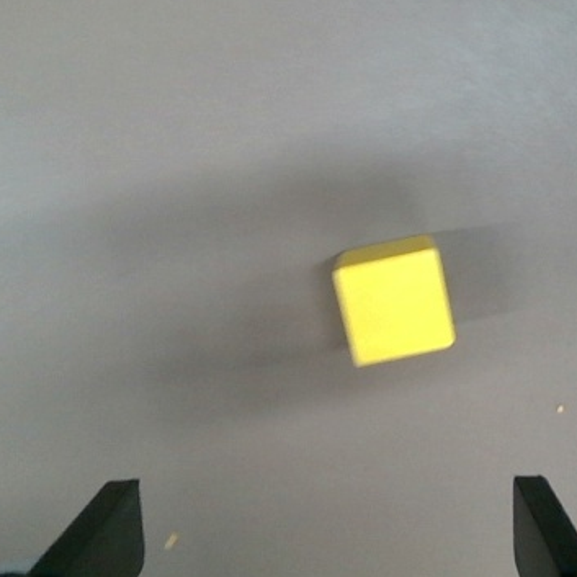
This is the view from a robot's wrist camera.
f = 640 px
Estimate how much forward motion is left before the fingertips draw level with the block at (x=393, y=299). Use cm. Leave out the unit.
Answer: 14.3
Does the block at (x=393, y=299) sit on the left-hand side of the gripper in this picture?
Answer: Nope
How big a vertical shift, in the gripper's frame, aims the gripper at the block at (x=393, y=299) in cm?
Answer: 2.4 up
